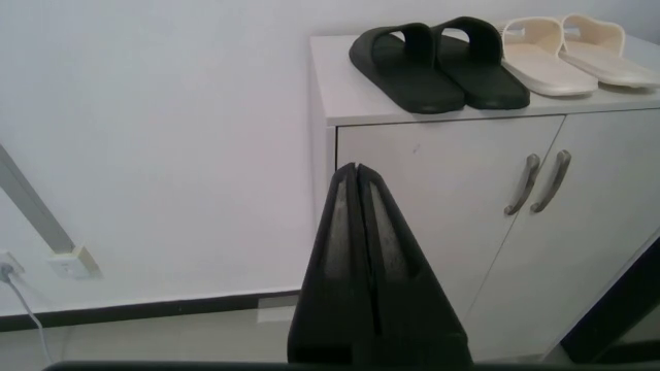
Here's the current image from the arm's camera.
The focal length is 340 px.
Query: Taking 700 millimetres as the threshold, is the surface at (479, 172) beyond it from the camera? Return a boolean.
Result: false
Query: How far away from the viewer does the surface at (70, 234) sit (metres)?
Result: 0.583
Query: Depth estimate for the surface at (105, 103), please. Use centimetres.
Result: 45.5
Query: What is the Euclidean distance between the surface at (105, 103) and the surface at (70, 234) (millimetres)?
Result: 281
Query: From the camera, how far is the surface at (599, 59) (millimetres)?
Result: 323
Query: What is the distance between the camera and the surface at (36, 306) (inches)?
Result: 27.2
